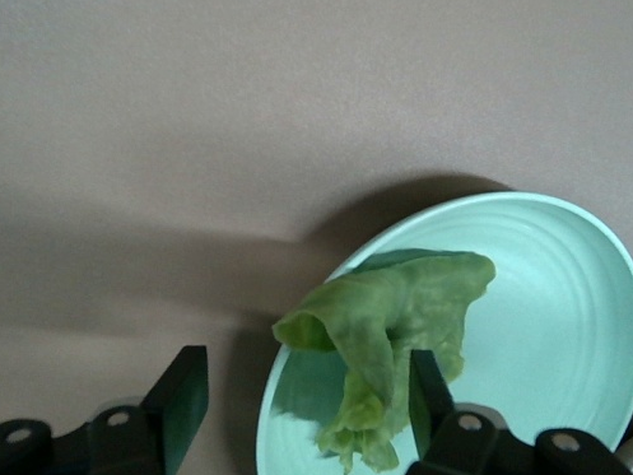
Of the two candidates, the mint green plate near column 563, row 326 and the lettuce near column 382, row 334, the one nearest the TCP is the lettuce.
